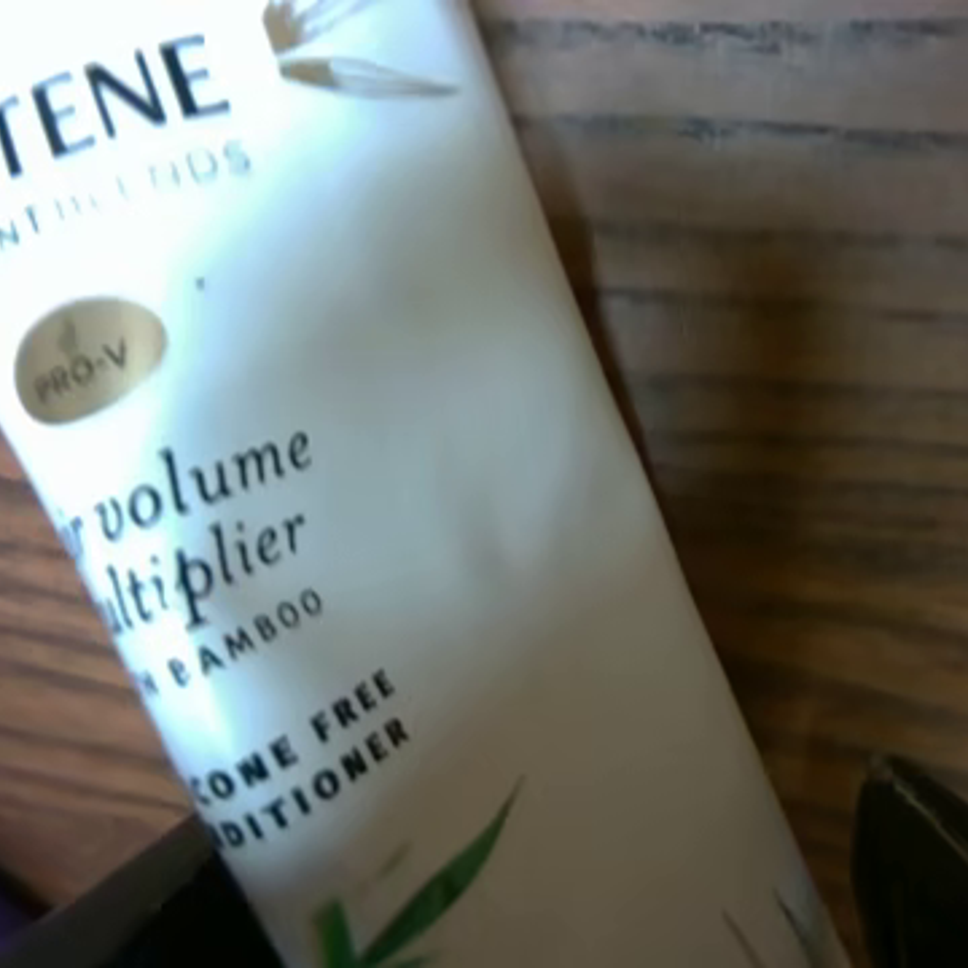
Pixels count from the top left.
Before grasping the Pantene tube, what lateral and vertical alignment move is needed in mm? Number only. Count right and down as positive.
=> (-32, -68)
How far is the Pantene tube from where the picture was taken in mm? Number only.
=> 57
